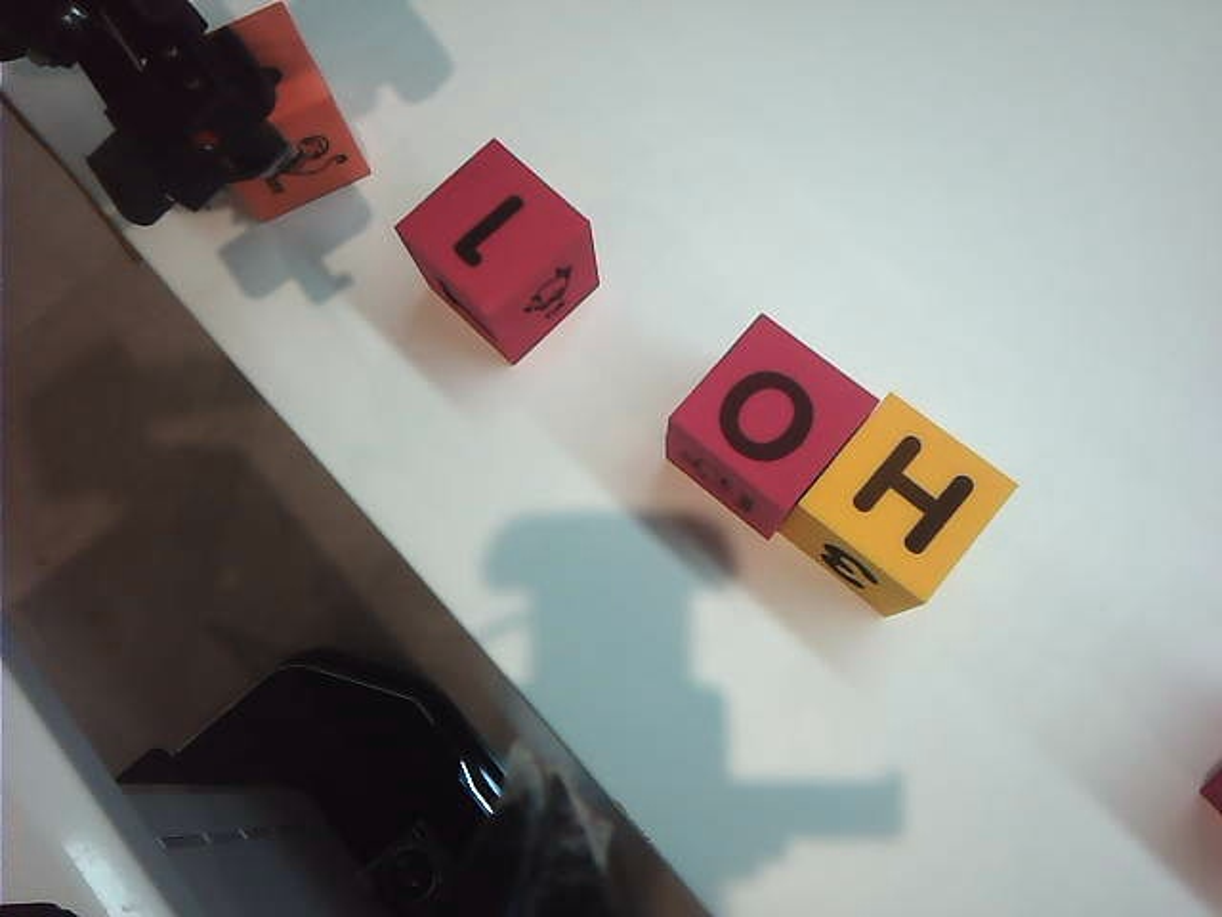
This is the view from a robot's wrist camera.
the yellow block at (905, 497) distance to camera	11 in
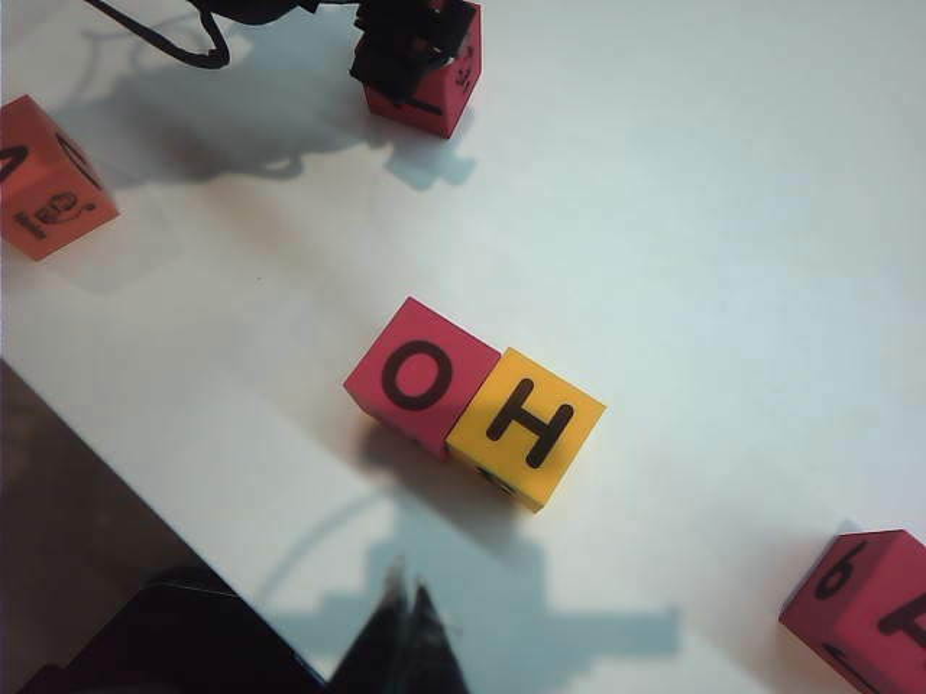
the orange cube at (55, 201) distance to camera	13 in
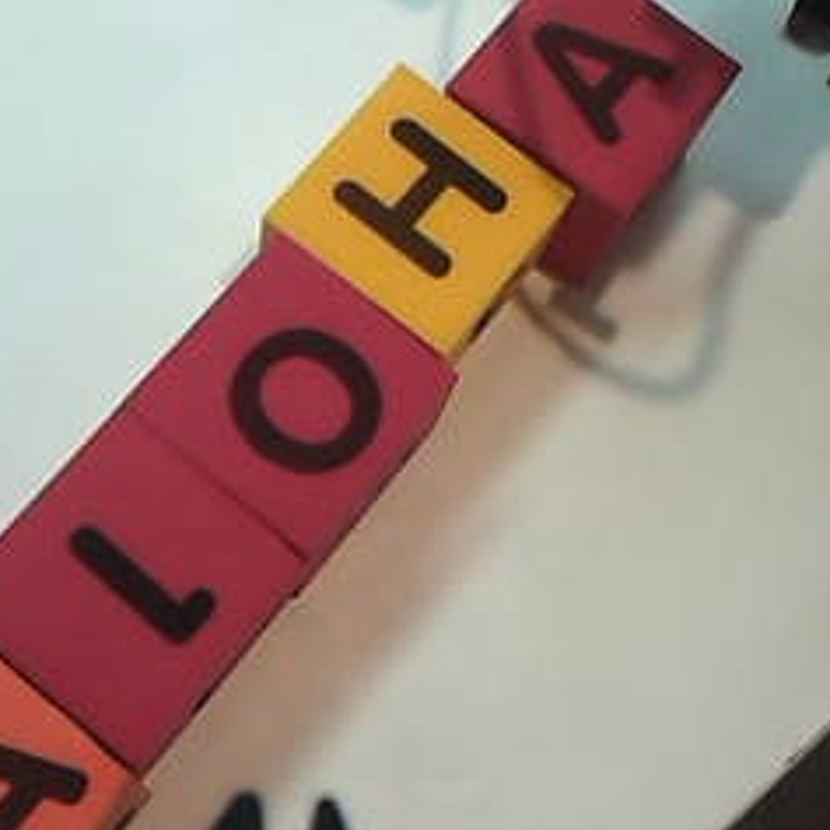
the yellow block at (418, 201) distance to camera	14 in
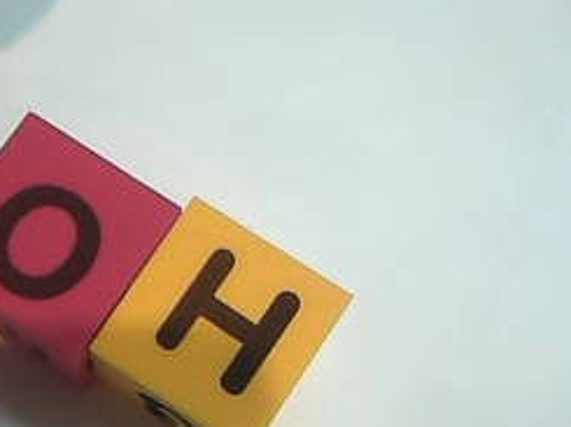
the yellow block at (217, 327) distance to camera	11 in
